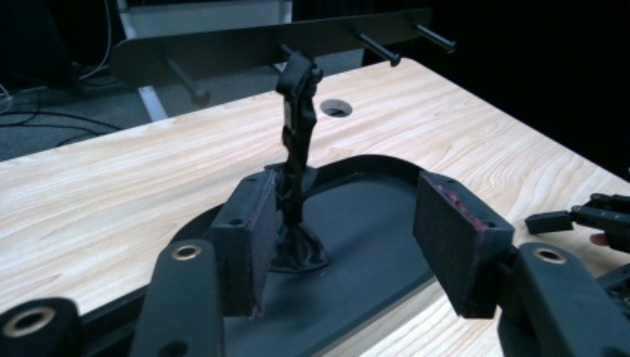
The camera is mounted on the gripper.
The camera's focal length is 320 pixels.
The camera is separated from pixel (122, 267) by 28.0 cm.
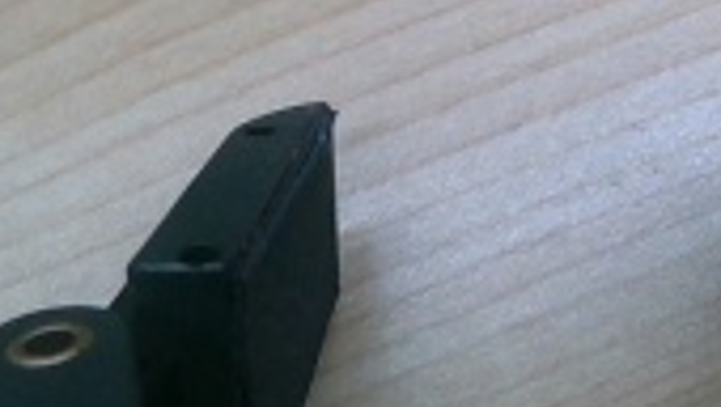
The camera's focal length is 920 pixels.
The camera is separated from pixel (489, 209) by 11.2 cm.
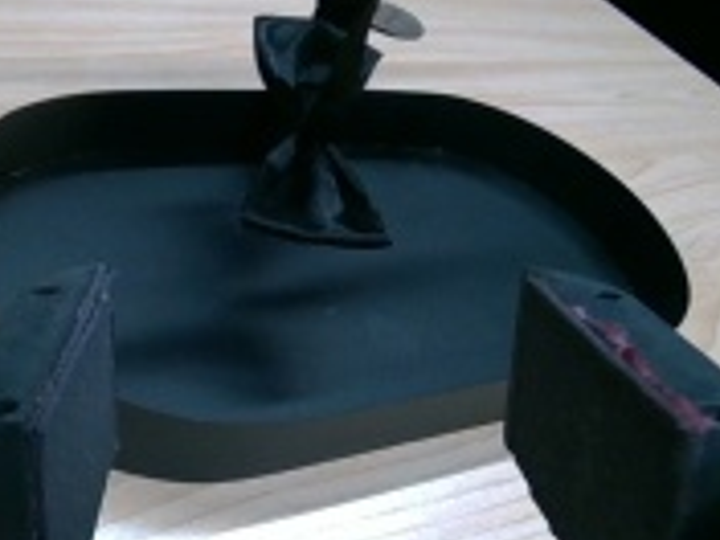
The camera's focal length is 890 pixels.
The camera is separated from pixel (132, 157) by 34.0 cm.
